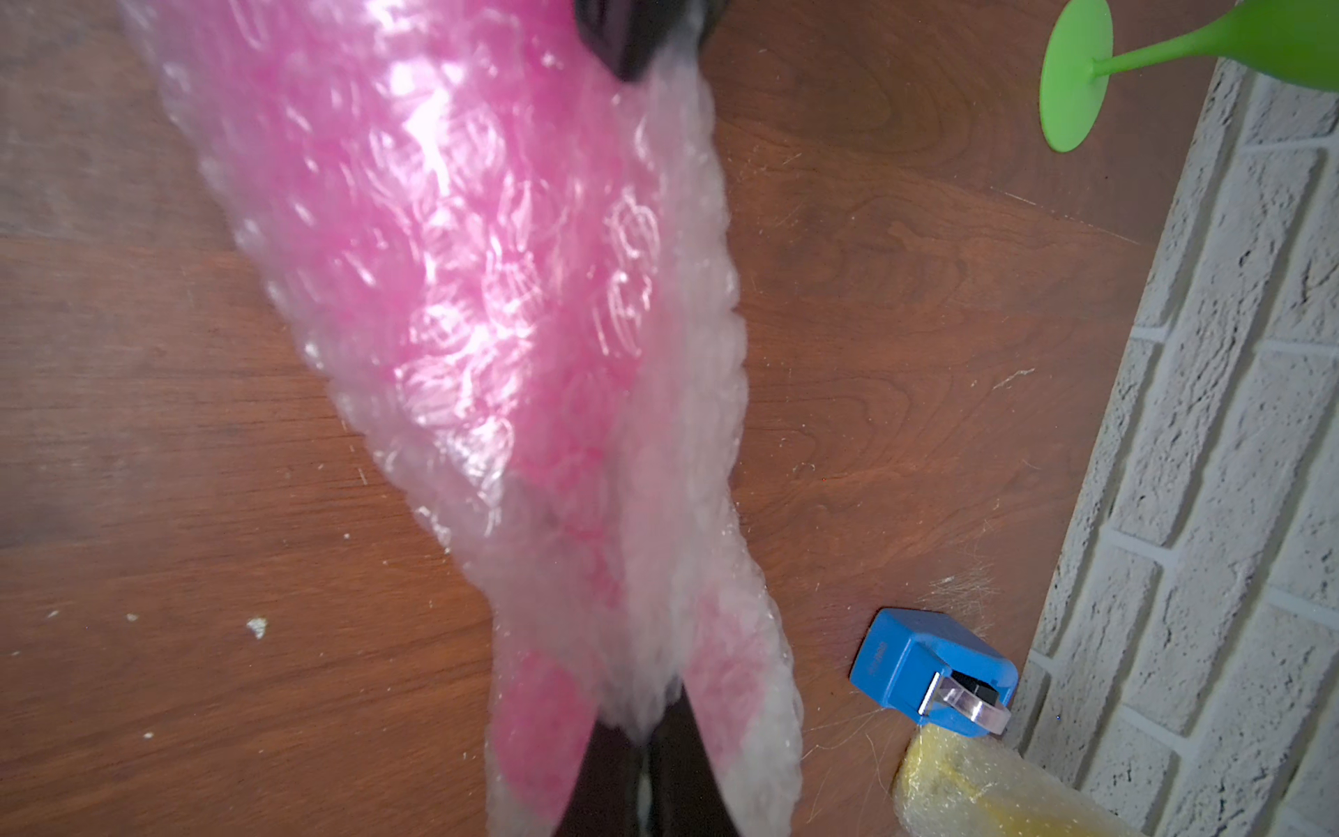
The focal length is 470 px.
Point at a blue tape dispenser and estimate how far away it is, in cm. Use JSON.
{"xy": [927, 667], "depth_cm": 27.8}
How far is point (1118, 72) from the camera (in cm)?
25.5
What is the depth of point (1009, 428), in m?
0.319
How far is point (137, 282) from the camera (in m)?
0.104
